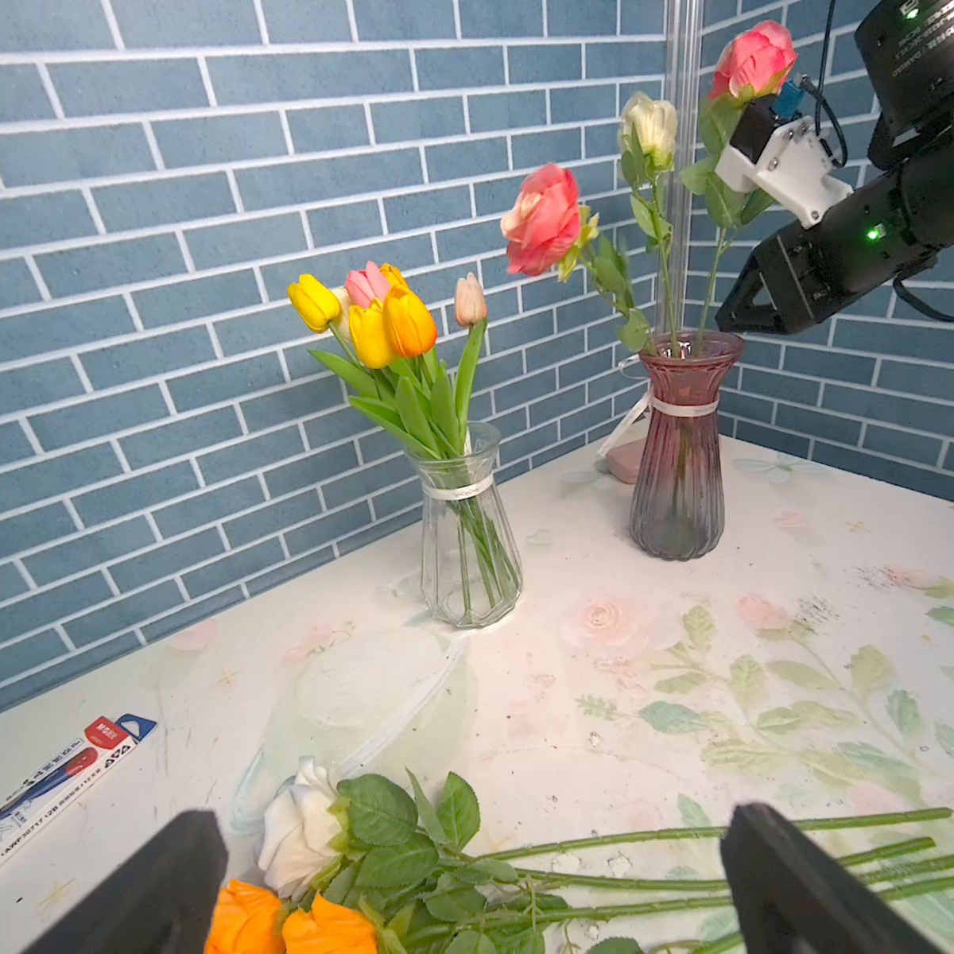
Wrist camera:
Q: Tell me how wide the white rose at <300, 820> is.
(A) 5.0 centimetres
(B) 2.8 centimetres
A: (A) 5.0 centimetres
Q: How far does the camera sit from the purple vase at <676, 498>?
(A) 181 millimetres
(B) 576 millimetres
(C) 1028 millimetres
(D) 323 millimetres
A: (B) 576 millimetres
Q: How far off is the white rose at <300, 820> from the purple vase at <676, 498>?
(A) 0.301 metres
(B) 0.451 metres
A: (B) 0.451 metres
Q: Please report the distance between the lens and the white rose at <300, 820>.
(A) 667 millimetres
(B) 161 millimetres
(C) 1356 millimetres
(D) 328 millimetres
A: (D) 328 millimetres
